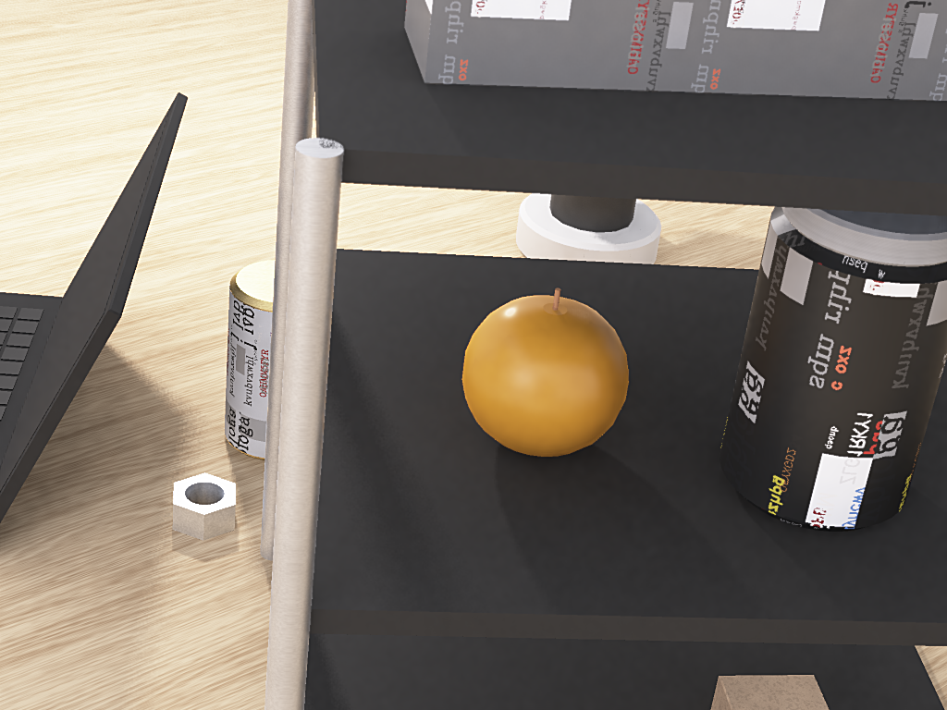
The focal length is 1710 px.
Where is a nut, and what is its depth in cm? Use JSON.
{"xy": [203, 507], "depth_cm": 106.2}
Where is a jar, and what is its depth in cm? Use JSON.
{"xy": [838, 366], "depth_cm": 72.3}
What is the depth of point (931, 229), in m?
0.700
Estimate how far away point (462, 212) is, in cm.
150.4
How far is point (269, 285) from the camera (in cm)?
110.4
